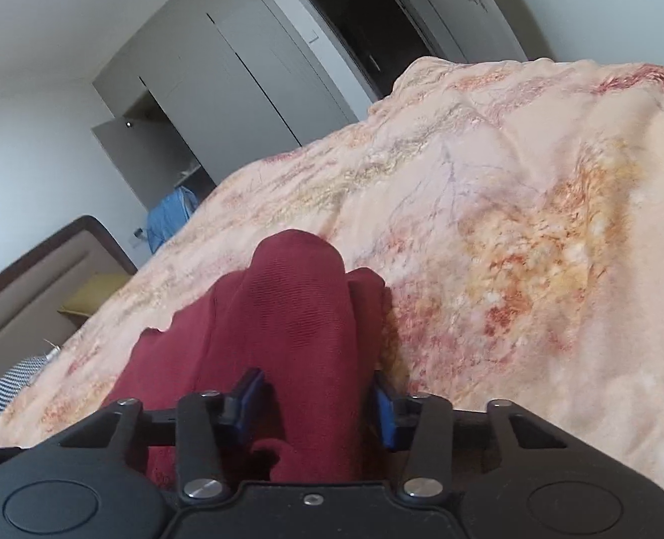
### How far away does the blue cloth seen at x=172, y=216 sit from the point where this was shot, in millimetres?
It's about 2659 mm away.

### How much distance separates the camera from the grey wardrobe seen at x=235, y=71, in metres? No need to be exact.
2.56 m or so.

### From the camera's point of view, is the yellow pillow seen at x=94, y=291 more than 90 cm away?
Yep

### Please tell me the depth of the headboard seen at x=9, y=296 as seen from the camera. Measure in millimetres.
Maybe 1409 mm.

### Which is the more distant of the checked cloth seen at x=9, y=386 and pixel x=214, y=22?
Pixel x=214, y=22 is the farther one.

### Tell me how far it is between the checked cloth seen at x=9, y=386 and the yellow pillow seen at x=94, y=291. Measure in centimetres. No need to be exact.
Approximately 80 cm.

